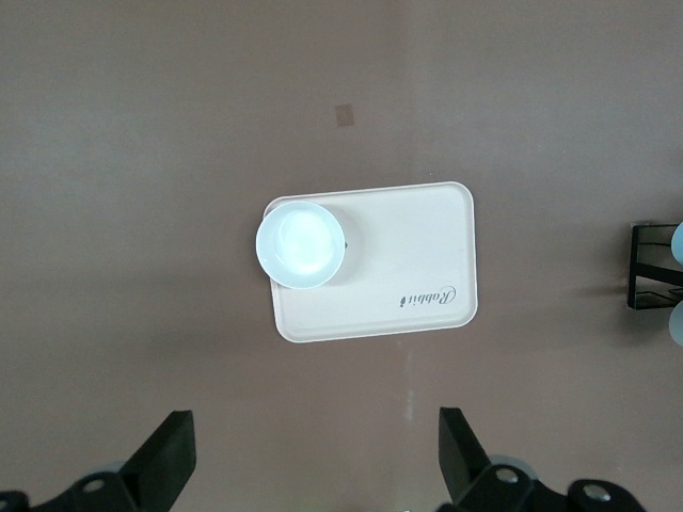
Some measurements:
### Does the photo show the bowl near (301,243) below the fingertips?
No.

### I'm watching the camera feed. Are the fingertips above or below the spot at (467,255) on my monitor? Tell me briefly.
In the picture, the fingertips are below the spot at (467,255).

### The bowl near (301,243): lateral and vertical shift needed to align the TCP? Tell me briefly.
Slide 52 mm to the left and 49 mm up.

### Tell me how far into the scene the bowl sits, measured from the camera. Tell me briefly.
About 590 mm from the camera.

